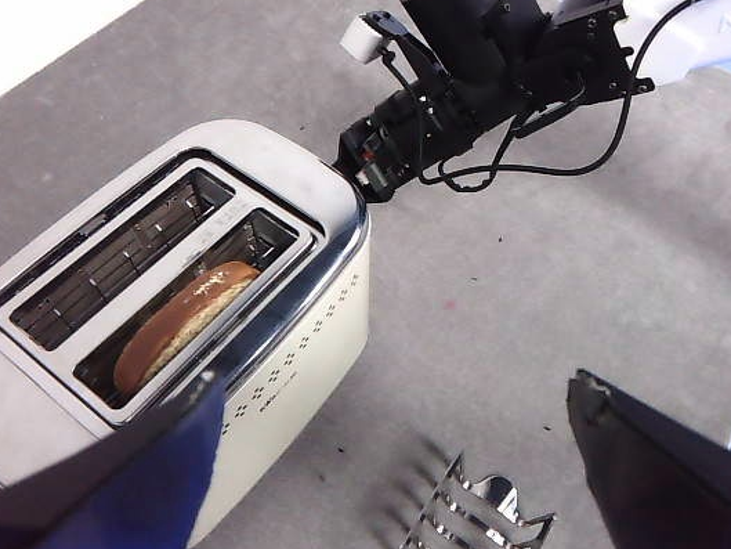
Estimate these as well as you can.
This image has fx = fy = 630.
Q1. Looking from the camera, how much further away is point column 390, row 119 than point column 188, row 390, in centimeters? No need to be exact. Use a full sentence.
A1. From the camera, point column 390, row 119 is more distant than point column 188, row 390 by 36 cm.

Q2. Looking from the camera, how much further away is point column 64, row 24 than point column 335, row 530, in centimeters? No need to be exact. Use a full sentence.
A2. From the camera, point column 64, row 24 is more distant than point column 335, row 530 by 25 cm.

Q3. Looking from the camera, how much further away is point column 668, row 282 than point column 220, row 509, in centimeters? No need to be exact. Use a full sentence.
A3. From the camera, point column 668, row 282 is more distant than point column 220, row 509 by 14 cm.

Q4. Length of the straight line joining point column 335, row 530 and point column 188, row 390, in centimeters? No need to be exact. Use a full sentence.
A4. The direct distance between point column 335, row 530 and point column 188, row 390 works out to 38 cm.

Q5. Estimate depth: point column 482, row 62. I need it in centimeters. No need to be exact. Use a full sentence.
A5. The camera sees point column 482, row 62 at a depth of 43 cm.

